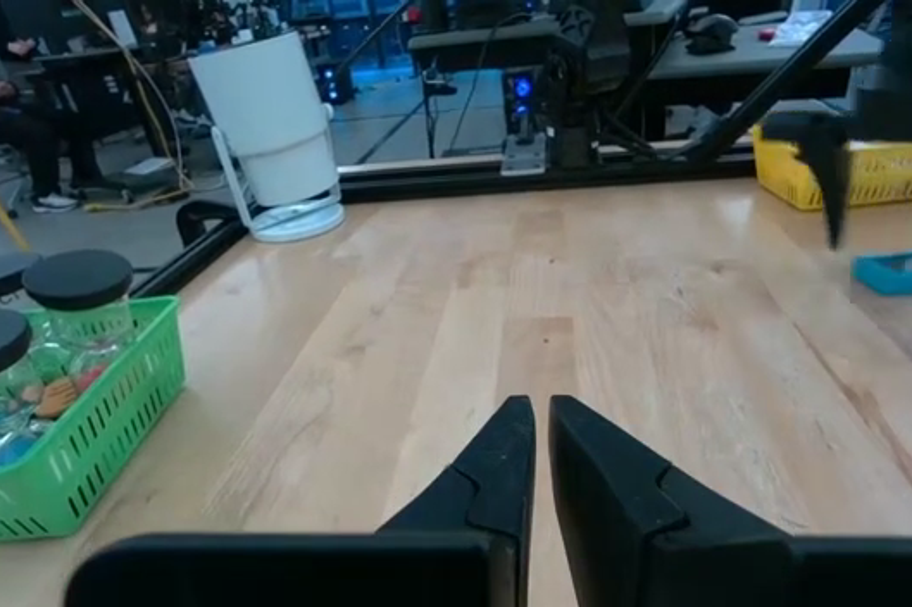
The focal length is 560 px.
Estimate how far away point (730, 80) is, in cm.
88.2
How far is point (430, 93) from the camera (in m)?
1.12
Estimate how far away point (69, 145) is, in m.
3.51
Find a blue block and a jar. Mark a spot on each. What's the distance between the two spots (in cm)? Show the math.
Blue block: at (897, 275), depth ≈ 36.8 cm
Jar: at (76, 283), depth ≈ 27.2 cm
Difference in the image plane ≈ 47.5 cm
Depth difference = 36.8 - 27.2 = 9.6 cm
Distance = √(difference in the image plane² + depth difference²) = √(47.5² + 9.6²) = 48.5 cm
